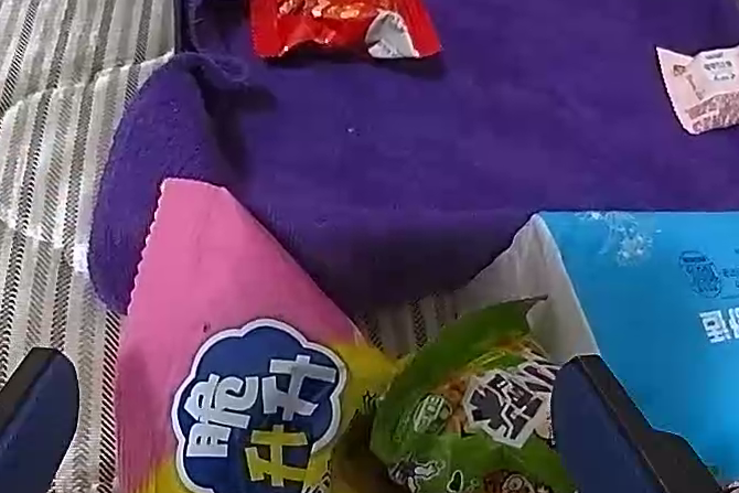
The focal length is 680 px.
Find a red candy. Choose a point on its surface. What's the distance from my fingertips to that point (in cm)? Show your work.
Where the fingertips would meet: pixel (312, 354), depth ≈ 13.1 cm
Red candy: pixel (340, 18), depth ≈ 24.9 cm
Ahead = object depth − fingertip depth = 24.9 − 13.1 = 11.8 cm
Right of the fingertips ≈ 1.0 cm
Down from the fingertips ≈ -9.4 cm
Total distance = √(ahead² + right² + down²) = √(11.8² + 1.0² + (-9.4)²) = 15.1 cm
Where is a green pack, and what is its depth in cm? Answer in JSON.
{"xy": [489, 486], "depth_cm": 12.2}
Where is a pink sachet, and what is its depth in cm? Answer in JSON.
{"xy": [726, 86], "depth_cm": 31.4}
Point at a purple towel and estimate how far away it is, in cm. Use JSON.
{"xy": [478, 100], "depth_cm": 27.7}
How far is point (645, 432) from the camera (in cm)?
8.4
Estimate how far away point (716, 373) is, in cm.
15.3
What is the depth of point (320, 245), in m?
0.18
